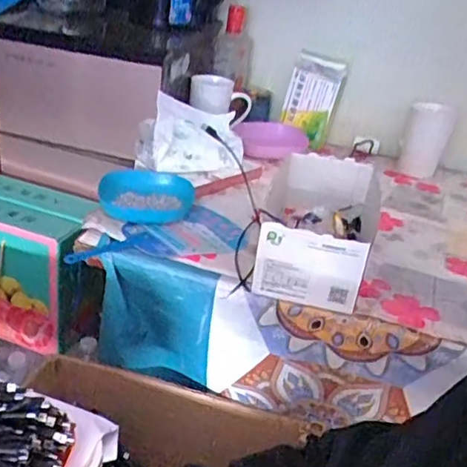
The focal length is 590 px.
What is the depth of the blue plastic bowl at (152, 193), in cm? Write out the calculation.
Edges: (97, 193), (194, 201)
Actual size ≈ 14.5 cm
Apparent size = √((194 − 97)² + (201 − 193)²) = 97 px
Depth = focal length × actual size / apparent size = 590 × 14.5 / 97 = 88.2 cm
